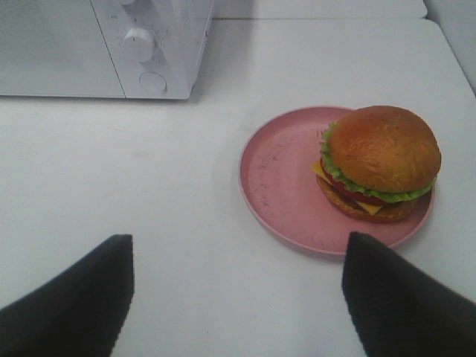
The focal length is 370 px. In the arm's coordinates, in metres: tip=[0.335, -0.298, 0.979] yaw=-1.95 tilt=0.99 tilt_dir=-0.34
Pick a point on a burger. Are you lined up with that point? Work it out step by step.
Burger: at (379, 164)
Going straight down, the gripper lands: below the picture
Gap right in the picture ~ 0.127 m
Gap up in the picture ~ 0.154 m
Picture right, in the arm's axes = (cos(yaw), sin(yaw)) = (cos(-1.95), sin(-1.95)) = (-0.370, -0.929)
Picture up, in the arm's axes = (-sin(yaw), cos(yaw)) = (0.929, -0.370)
Move = gap right * picture right + gap up * picture up = 0.127 * (-0.370, -0.929) + 0.154 * (0.929, -0.370) = (0.096, -0.175) m
Goal = tip + move = (0.335, -0.298) + (0.096, -0.175) = (0.431, -0.473) m
Distance to move = sqrt(0.096**2 + (-0.175)**2) = 0.200 m
Lined up (within 0.02 m)? 0.200 >= 0.02, so no
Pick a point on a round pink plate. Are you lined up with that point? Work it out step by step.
Round pink plate: at (282, 187)
Going straight down, the gripper lands: below the picture
Gap right in the picture ~ 0.047 m
Gap up in the picture ~ 0.185 m
Picture right, in the arm's axes = (cos(yaw), sin(yaw)) = (cos(-1.95), sin(-1.95)) = (-0.370, -0.929)
Picture up, in the arm's axes = (-sin(yaw), cos(yaw)) = (0.929, -0.370)
Move = gap right * picture right + gap up * picture up = 0.047 * (-0.370, -0.929) + 0.185 * (0.929, -0.370) = (0.154, -0.112) m
Goal = tip + move = (0.335, -0.298) + (0.154, -0.112) = (0.489, -0.410) m
Distance to move = sqrt(0.154**2 + (-0.112)**2) = 0.190 m
Lined up (within 0.02 m)? 0.190 >= 0.02, so no
